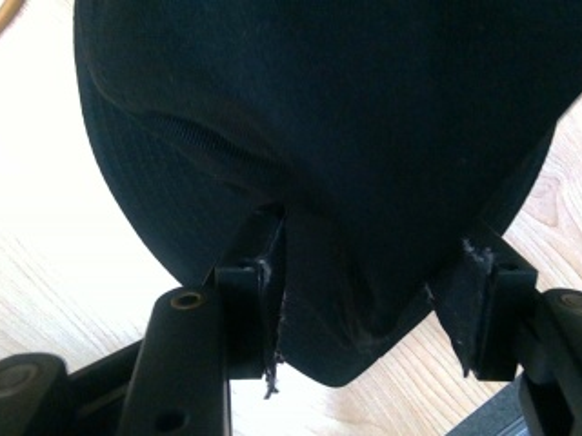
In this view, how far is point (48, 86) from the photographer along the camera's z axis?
0.205 m

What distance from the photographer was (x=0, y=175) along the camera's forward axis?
0.211m

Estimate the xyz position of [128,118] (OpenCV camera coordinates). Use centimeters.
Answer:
(-7.8, -4.8, 19.6)

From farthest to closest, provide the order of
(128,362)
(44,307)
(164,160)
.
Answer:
(44,307)
(164,160)
(128,362)

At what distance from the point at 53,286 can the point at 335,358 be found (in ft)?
0.516

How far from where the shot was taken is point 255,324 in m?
0.077

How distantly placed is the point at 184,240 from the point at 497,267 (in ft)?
0.550

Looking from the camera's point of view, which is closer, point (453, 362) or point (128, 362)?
point (128, 362)

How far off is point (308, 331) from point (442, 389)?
0.315 ft

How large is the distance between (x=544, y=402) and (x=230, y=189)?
158mm

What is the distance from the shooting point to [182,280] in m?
0.216

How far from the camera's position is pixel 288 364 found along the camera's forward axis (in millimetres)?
228

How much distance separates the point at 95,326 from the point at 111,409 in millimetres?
179

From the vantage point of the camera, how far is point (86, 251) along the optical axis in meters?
0.217

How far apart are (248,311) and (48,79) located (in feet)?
0.630

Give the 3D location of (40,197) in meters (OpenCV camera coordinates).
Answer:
(-0.129, -0.011, 0.213)

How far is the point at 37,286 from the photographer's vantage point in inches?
8.64

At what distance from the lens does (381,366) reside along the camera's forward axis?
0.231 m

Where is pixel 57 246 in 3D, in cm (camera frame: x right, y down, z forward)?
(-12.3, 1.5, 21.7)

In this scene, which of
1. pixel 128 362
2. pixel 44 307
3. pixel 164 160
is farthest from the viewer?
pixel 44 307

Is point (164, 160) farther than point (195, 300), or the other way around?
point (164, 160)

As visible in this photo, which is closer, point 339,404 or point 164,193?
point 164,193

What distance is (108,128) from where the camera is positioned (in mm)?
201
